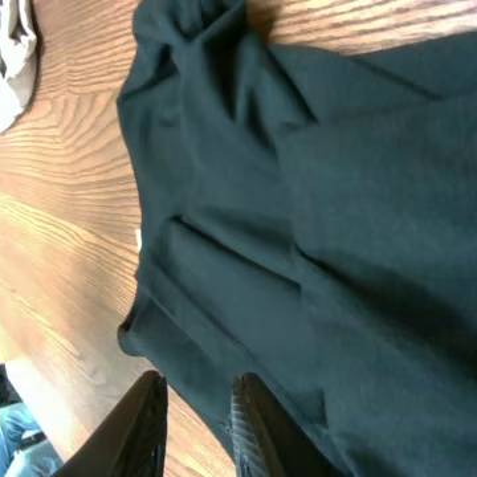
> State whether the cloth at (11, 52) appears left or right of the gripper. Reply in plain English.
Horizontally, the cloth at (11, 52) is offset from the gripper to the left.
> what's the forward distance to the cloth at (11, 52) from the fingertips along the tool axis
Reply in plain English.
Along where the gripper points, the separation between its tips and the cloth at (11, 52) is 37 cm.
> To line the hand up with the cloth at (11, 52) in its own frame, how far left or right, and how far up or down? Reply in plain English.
The in-plane displacement from the gripper axis to the cloth at (11, 52) amounts to 18 cm to the left and 6 cm up.
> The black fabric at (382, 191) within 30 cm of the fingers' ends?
Yes.
